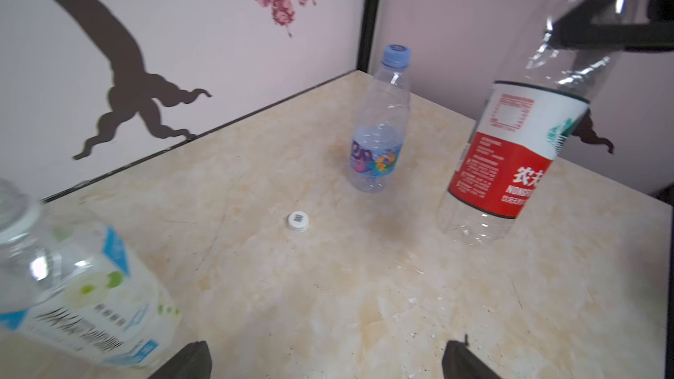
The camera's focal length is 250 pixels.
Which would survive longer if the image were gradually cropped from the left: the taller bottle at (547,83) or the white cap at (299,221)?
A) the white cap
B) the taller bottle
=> B
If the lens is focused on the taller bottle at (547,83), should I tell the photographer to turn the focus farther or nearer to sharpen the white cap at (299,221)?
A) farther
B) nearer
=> A
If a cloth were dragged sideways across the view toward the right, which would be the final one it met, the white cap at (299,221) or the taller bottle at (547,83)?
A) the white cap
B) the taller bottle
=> B
